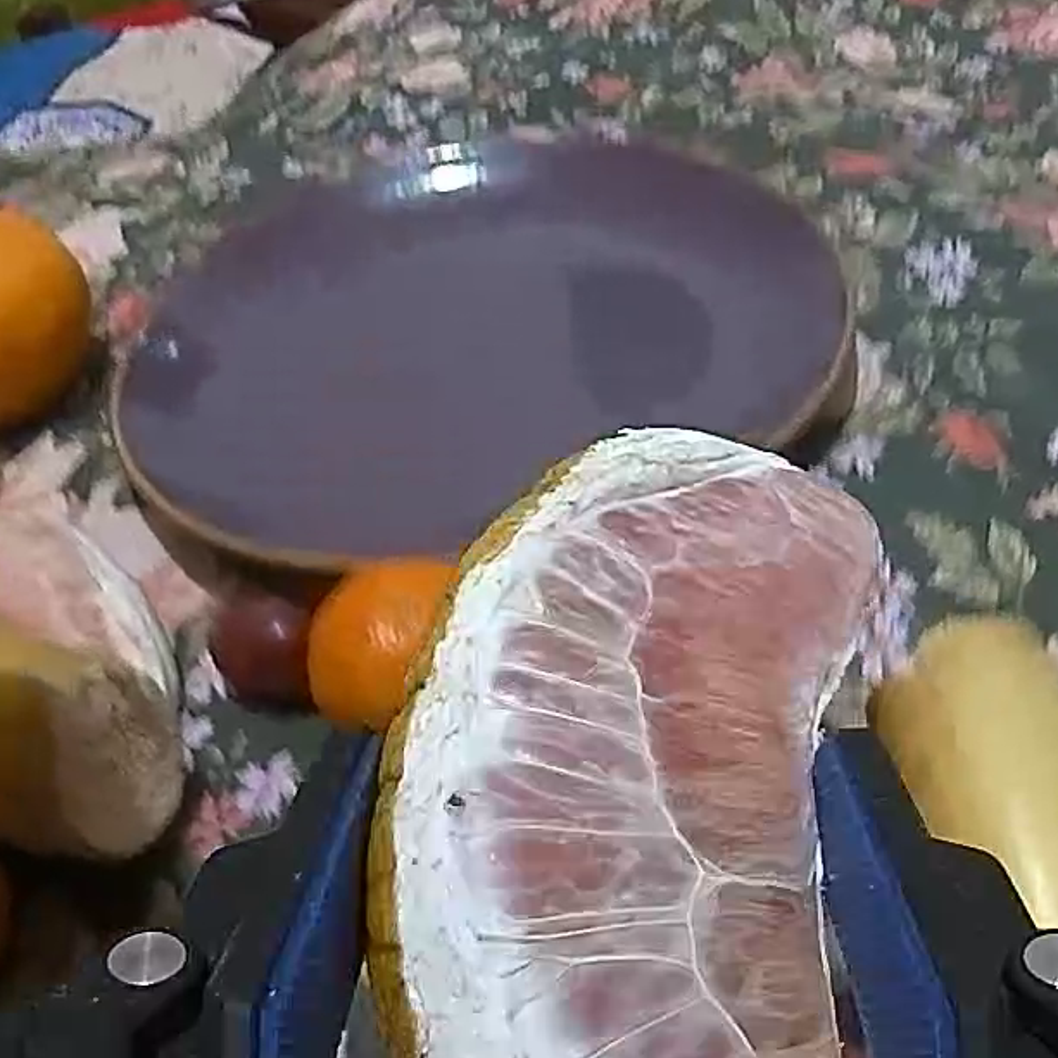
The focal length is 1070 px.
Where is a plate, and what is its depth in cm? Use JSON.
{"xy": [389, 346], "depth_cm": 28.7}
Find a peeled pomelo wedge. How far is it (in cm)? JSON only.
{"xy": [591, 867], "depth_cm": 9.5}
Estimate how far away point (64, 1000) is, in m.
0.067
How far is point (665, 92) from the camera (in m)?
0.499
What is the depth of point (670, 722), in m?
0.109
